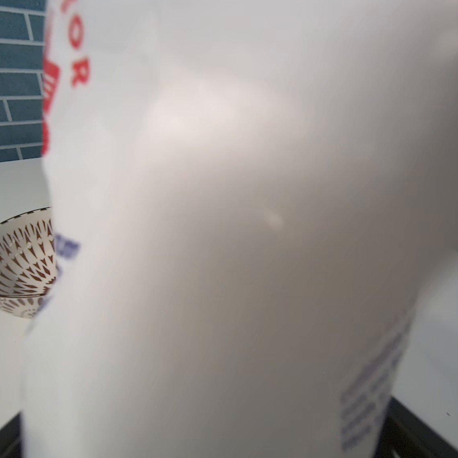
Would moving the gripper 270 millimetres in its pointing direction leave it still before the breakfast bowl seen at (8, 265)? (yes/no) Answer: no
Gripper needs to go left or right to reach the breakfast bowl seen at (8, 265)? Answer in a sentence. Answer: The lateral correction needed for the breakfast bowl seen at (8, 265) is to the left.
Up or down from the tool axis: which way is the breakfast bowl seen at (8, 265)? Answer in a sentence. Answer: To aim directly at the breakfast bowl seen at (8, 265), the end effector must shift, in its own frame, down.
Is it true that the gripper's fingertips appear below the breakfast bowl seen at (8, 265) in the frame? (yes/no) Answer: Yes.
